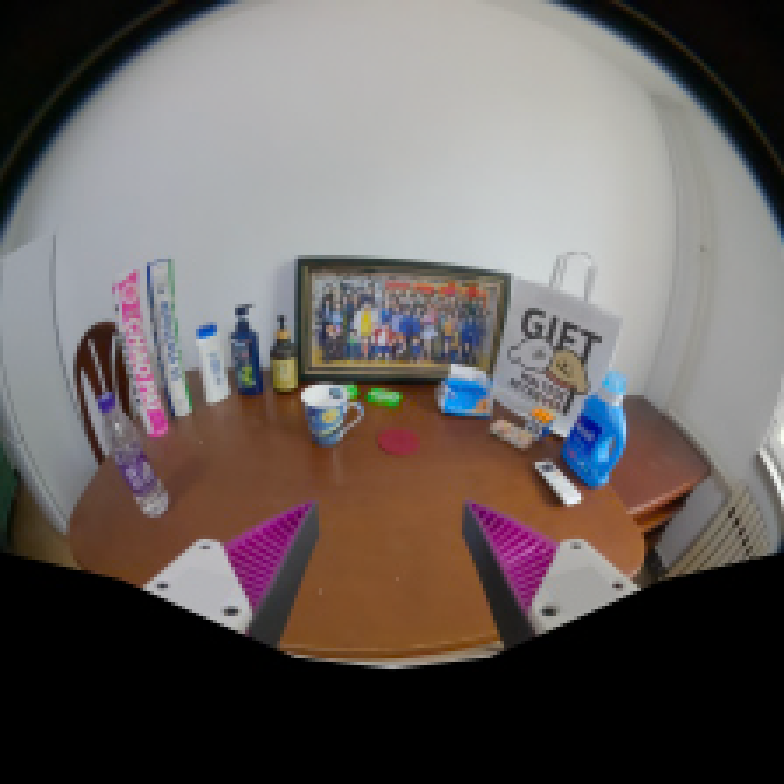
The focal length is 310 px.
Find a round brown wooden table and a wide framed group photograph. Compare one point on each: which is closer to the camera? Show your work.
Round brown wooden table: pixel (351, 526), depth ≈ 44.8 cm
Wide framed group photograph: pixel (397, 320), depth ≈ 82.5 cm
Compare the depths: 44.8 < 82.5
Closer to the camera: round brown wooden table
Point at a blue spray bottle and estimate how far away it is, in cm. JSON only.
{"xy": [600, 435], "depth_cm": 51.8}
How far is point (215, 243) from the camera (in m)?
0.693
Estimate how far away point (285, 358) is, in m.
0.731
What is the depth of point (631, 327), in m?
1.002
